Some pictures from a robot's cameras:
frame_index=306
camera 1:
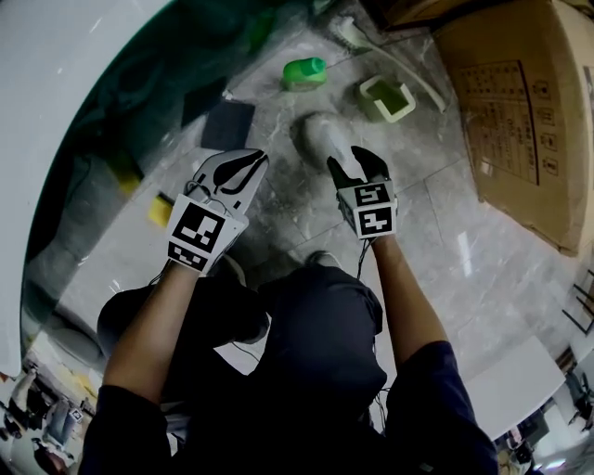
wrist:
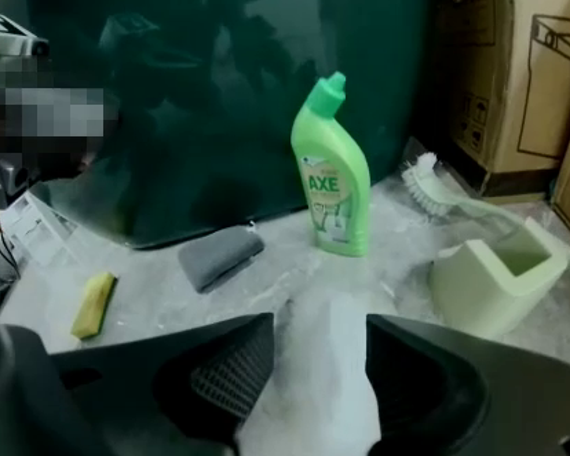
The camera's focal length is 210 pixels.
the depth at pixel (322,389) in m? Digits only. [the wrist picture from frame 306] 0.185
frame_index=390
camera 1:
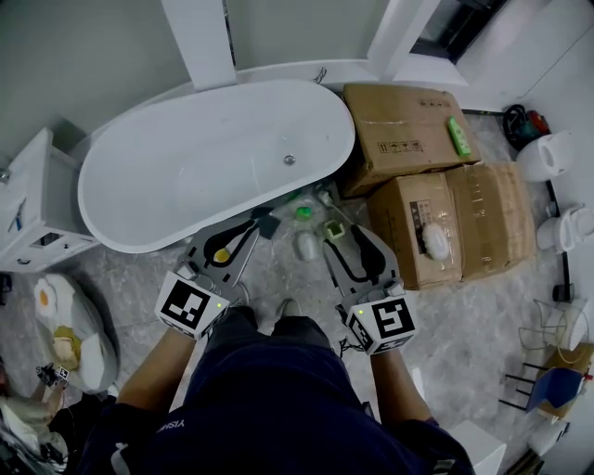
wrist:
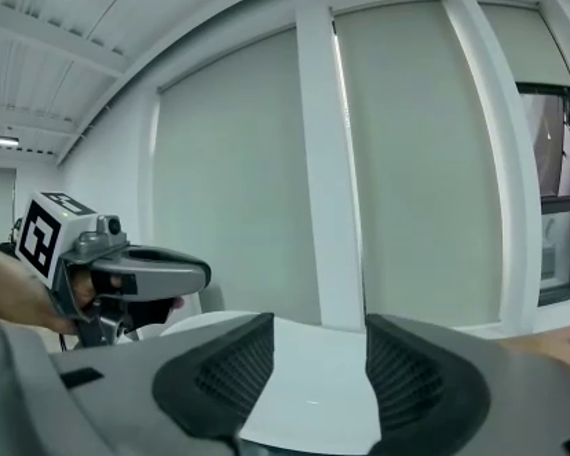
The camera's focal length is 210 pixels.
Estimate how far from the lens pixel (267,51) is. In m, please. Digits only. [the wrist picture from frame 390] 1.151
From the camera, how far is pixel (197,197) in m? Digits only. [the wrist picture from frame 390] 1.476
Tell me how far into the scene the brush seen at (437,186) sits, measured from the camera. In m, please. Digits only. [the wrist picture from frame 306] 0.283
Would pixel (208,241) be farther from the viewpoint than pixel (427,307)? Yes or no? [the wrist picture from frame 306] yes
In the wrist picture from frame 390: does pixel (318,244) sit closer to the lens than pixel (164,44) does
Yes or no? yes
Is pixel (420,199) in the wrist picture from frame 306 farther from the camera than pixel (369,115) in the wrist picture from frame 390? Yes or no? no
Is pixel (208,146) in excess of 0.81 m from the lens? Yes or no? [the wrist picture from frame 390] yes
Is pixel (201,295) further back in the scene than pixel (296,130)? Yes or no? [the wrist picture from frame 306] yes
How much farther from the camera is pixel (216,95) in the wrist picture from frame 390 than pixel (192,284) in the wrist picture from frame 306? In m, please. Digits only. 1.041
